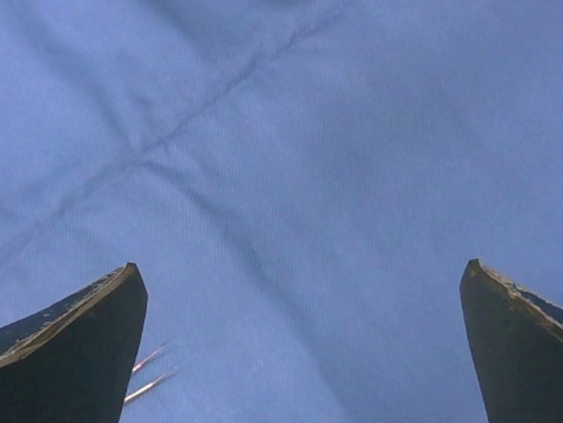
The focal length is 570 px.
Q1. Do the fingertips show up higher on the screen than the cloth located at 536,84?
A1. No.

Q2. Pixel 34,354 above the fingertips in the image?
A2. No.

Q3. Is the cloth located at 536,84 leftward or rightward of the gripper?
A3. Pretty sure it's right.

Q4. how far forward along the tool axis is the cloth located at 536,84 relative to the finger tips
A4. Close to 0.150 meters.

